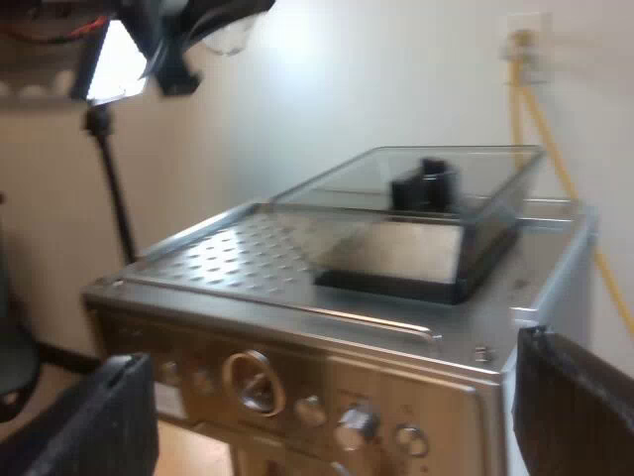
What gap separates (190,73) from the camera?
360 mm

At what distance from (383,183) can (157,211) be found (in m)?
1.28

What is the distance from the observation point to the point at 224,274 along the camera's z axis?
0.42 meters

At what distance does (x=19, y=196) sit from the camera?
206.3 cm

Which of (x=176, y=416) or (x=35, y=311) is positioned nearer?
(x=176, y=416)

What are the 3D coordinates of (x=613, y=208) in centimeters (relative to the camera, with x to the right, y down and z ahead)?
(50.3, -7.1, 106.7)

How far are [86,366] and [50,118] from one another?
96.7 centimetres

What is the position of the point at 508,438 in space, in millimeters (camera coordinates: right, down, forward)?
(85, 89, 285)

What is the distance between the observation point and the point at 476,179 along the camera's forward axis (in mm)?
437

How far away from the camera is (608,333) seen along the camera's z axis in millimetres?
1157

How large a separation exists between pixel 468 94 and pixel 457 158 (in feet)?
2.37

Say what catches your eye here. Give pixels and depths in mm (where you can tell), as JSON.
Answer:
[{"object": "lamp panel", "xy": [114, 64]}, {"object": "yellow cable", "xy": [540, 129]}, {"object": "glass", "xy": [230, 38]}, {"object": "black stand", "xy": [109, 178], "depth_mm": 1350}, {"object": "steel espresso machine", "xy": [297, 382], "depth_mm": 335}]

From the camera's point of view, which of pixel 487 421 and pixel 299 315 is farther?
pixel 299 315

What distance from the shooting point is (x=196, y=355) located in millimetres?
375

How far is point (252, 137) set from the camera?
1398 millimetres

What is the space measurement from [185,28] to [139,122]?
1.28m

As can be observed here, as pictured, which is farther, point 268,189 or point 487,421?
point 268,189

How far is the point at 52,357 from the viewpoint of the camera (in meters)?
2.42
